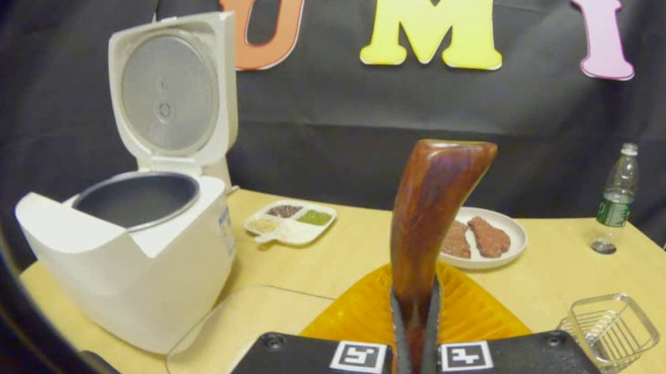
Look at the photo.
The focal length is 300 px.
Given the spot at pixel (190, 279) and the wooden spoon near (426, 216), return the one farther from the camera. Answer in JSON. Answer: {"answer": "spot at pixel (190, 279)"}
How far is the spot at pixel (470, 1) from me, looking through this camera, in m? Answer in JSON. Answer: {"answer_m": 0.513}
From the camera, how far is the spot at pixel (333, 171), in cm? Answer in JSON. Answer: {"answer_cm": 74.0}
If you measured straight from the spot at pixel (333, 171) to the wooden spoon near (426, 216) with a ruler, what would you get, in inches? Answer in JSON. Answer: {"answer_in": 25.9}
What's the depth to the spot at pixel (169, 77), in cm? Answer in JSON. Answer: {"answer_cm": 32.3}
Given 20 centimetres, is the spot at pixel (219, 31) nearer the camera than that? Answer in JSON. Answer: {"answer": false}
